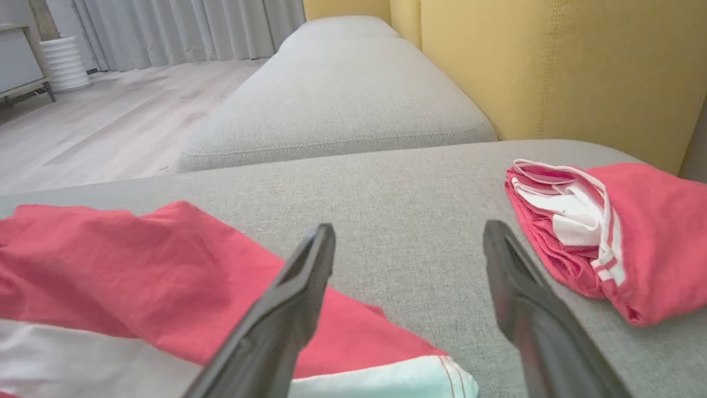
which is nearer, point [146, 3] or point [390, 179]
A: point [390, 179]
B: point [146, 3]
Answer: A
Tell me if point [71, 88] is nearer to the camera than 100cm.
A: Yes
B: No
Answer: B
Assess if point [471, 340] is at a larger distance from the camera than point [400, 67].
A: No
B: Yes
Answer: A
